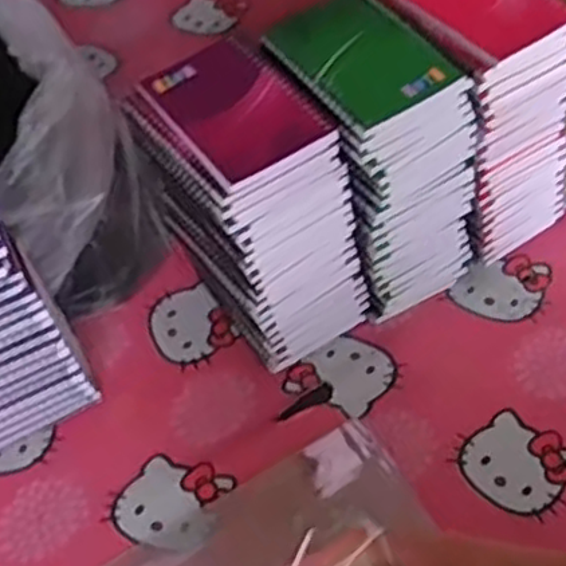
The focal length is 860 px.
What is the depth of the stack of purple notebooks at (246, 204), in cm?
64.5
